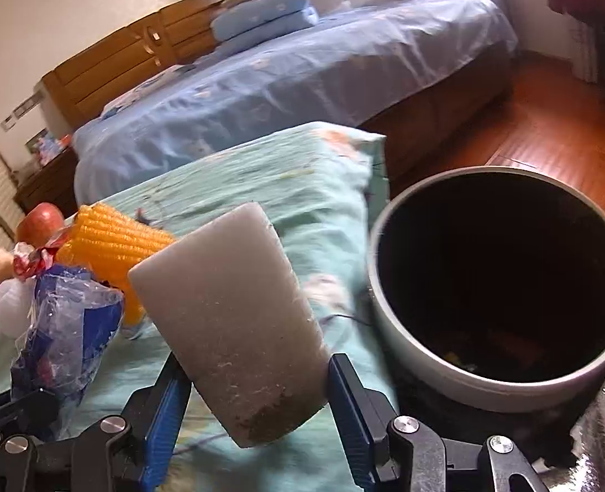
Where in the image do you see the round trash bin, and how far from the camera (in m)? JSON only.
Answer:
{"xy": [496, 390], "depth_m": 0.136}

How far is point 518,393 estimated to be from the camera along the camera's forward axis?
5.14 inches

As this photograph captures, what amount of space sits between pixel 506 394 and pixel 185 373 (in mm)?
147

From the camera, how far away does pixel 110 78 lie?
198.8 centimetres

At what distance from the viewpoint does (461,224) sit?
285mm

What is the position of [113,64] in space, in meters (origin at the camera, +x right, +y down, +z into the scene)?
(-1.326, -1.383, 1.968)

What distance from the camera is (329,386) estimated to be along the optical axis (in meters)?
0.109

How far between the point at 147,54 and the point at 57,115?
32.31 inches

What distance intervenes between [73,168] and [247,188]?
6.860 ft

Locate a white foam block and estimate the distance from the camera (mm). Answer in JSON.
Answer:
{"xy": [232, 318], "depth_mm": 99}

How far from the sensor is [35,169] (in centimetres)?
178.0

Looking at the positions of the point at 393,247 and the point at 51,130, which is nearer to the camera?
the point at 393,247

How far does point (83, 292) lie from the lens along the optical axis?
149 millimetres

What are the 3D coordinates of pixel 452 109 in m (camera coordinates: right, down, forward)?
(0.550, -0.490, 1.071)

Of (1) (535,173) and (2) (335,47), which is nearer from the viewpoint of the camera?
(1) (535,173)

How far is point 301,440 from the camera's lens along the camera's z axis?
13.1cm

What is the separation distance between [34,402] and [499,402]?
0.760 feet

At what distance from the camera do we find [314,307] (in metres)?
0.188

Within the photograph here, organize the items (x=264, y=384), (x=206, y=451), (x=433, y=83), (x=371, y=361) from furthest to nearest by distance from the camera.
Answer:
(x=433, y=83)
(x=371, y=361)
(x=206, y=451)
(x=264, y=384)
